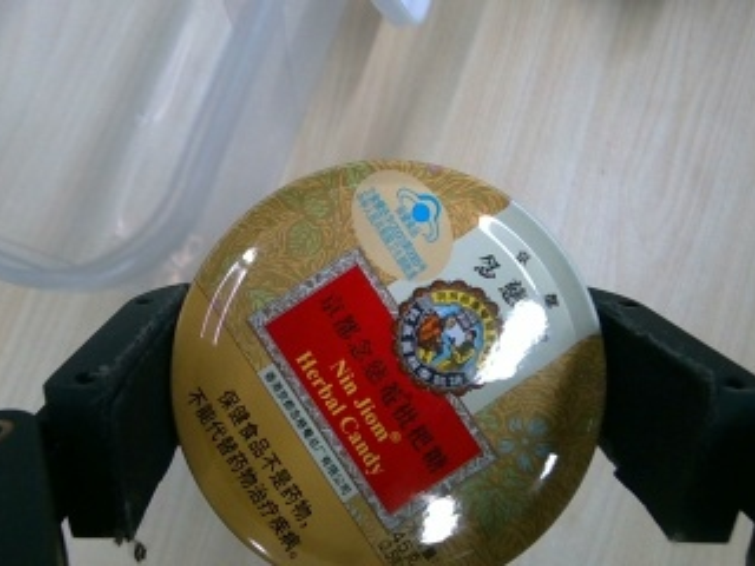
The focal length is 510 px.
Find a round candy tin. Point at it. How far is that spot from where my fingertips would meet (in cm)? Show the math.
Where the fingertips would meet: at (376, 317), depth ≈ 11.4 cm
Round candy tin: at (390, 347), depth ≈ 7.8 cm
Ahead = object depth − fingertip depth = 7.8 − 11.4 = -3.6 cm
Right of the fingertips ≈ -0.1 cm
Down from the fingertips ≈ 0.2 cm
Distance = √(ahead² + right² + down²) = √((-3.6)² + (-0.1)² + 0.2²) = 3.6 cm
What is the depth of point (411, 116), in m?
0.232
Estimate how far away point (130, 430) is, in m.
0.070
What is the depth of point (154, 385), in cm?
7.9
